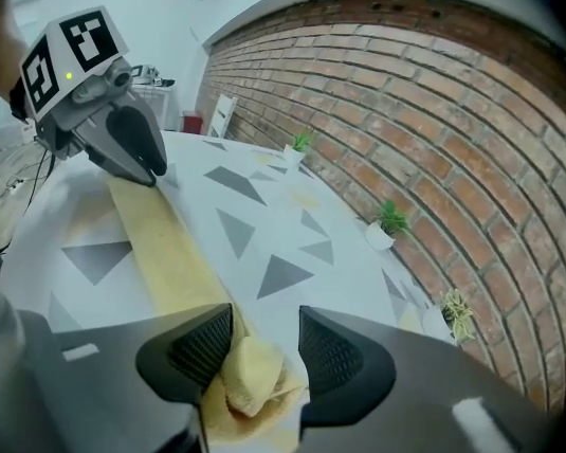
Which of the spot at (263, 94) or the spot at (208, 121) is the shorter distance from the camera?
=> The spot at (263, 94)
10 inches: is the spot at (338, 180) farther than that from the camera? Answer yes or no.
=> Yes
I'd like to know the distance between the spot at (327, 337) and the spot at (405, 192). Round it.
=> 15 inches
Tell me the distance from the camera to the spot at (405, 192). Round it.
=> 12 inches
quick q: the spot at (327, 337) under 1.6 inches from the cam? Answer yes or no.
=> No
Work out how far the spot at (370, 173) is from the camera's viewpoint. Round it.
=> 15 inches
